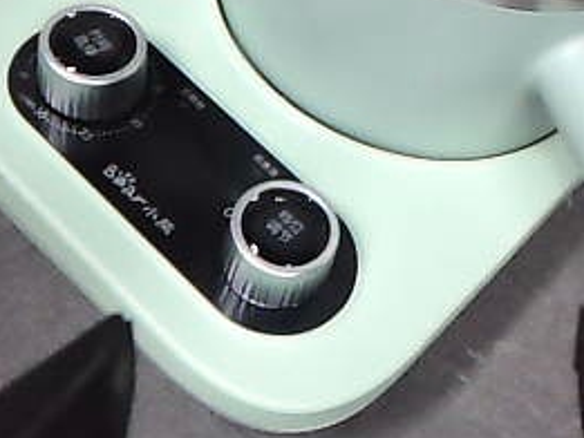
1. Which would the camera see as farther away: pixel x=21, y=423 or pixel x=200, y=128?
[a] pixel x=21, y=423
[b] pixel x=200, y=128
b
2. Where along the depth axis is pixel x=430, y=70, counting from the camera?
[a] 119.2 cm
[b] 30.2 cm
[c] 60.0 cm
[d] 236.8 cm
b
3. If I drew a straight line from pixel x=218, y=173 to pixel x=211, y=425, how long would it be?
[a] 8.4 cm
[b] 3.9 cm
[c] 5.7 cm
a
4. Is pixel x=218, y=173 less than 10 cm from the camera?
[a] No
[b] Yes
a
